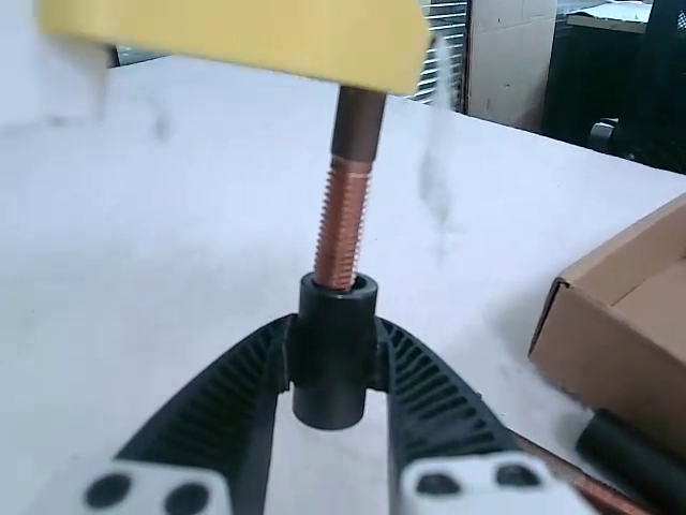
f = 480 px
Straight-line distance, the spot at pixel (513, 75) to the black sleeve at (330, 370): 150 centimetres.
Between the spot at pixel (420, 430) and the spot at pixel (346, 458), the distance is 10 centimetres.
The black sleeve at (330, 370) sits 12 centimetres from the camera.
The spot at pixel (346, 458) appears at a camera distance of 17 centimetres.
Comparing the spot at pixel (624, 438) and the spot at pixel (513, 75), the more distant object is the spot at pixel (513, 75).
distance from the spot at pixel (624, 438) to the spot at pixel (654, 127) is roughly 67 centimetres
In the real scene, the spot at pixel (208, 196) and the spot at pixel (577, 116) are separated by 150 centimetres, point to point.
